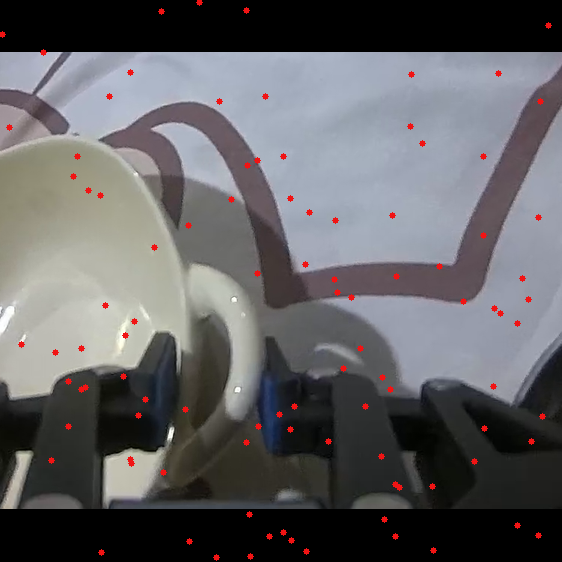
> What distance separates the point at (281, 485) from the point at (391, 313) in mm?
About 65 mm.
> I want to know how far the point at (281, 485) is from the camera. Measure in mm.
About 167 mm.
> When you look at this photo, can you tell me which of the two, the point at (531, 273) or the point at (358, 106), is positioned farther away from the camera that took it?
The point at (358, 106).
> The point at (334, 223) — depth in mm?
About 201 mm.
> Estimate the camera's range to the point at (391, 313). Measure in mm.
About 182 mm.
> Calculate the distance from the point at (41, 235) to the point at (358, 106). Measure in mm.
About 138 mm.
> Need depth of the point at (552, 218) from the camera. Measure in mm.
About 166 mm.
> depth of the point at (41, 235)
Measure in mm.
About 211 mm.
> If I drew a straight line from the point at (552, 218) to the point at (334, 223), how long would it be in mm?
About 78 mm.
